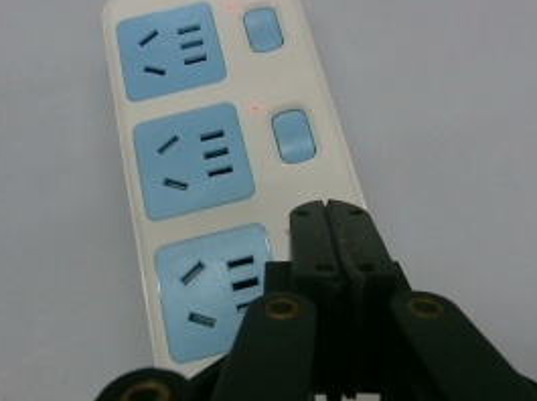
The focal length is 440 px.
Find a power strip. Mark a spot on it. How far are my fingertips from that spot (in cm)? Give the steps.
Where the fingertips would meet: at (327, 236), depth ≈ 11.4 cm
Power strip: at (232, 136), depth ≈ 14.0 cm
Forward = object depth - fingertip depth = 14.0 - 11.4 = 2.6 cm
Right of the fingertips ≈ -2.8 cm
Down from the fingertips ≈ -3.0 cm
Total distance = √(forward² + right² + down²) = √(2.6² + (-2.8)² + (-3.0)²) = 4.9 cm
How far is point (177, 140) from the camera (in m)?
0.141
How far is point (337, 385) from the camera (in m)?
0.080
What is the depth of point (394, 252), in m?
0.157
